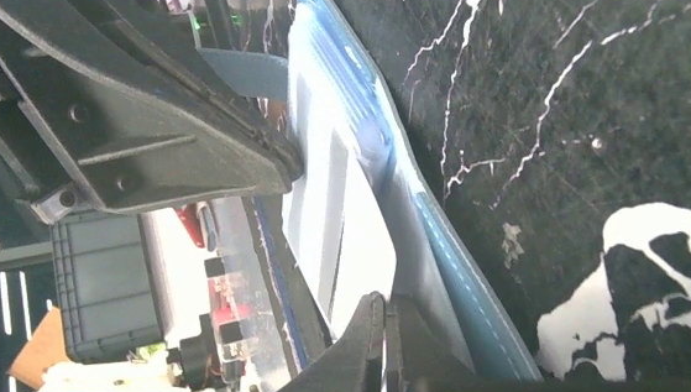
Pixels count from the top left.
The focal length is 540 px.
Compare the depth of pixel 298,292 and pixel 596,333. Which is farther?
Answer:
That's pixel 298,292.
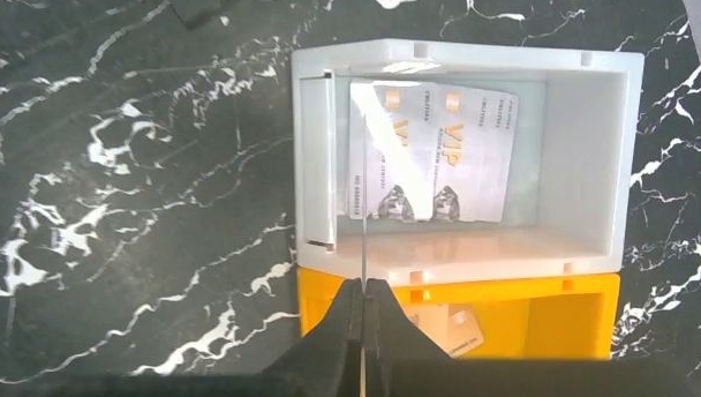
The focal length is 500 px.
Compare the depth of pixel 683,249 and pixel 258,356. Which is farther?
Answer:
That's pixel 683,249.
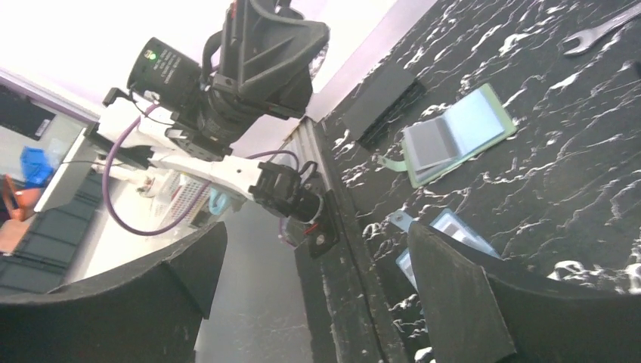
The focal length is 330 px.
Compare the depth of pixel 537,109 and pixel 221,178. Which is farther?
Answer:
That's pixel 221,178.
